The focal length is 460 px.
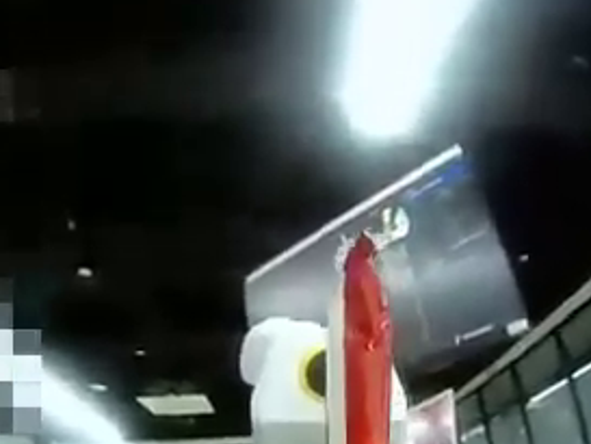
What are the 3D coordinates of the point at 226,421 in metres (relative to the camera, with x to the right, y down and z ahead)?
(-0.874, 2.324, 5.029)

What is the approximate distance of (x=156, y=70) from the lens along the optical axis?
2.015m

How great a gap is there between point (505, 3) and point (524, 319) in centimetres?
171.3

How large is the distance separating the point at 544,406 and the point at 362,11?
410.2 cm

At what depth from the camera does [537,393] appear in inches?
156.72

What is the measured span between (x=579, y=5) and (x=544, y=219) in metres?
1.565

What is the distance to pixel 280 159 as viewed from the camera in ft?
7.966

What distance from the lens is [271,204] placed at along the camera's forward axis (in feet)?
8.765

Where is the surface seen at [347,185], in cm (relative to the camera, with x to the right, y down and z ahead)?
(28.8, -20.8, 256.4)

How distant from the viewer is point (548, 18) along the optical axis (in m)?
1.741

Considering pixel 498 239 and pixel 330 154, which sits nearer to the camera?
pixel 498 239

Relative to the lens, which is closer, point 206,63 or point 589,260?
point 206,63

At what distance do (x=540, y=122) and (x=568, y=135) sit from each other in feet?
0.761

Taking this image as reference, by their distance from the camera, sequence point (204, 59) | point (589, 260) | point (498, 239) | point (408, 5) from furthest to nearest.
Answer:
1. point (589, 260)
2. point (204, 59)
3. point (408, 5)
4. point (498, 239)

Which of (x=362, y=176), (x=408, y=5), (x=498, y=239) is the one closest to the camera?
(x=498, y=239)

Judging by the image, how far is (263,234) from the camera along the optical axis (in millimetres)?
2860

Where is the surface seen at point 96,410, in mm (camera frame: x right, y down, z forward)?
(-2514, 2183, 4894)

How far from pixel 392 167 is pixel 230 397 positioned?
346.3 cm

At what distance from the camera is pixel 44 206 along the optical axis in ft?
8.467

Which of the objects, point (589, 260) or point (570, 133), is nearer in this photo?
point (570, 133)

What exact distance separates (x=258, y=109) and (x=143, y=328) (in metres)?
2.276

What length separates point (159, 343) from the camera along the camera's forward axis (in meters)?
3.836

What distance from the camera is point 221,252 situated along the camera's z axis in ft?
9.750
